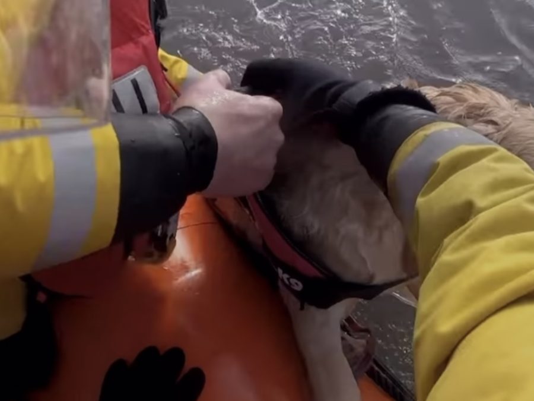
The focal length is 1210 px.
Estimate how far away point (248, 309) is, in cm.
154.7
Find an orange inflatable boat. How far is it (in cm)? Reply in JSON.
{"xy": [179, 317], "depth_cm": 149.9}
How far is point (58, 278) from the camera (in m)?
1.41
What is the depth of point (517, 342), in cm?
99.4
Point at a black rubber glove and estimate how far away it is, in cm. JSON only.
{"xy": [323, 95], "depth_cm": 140.3}
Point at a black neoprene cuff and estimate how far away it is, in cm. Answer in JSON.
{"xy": [161, 166], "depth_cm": 120.6}
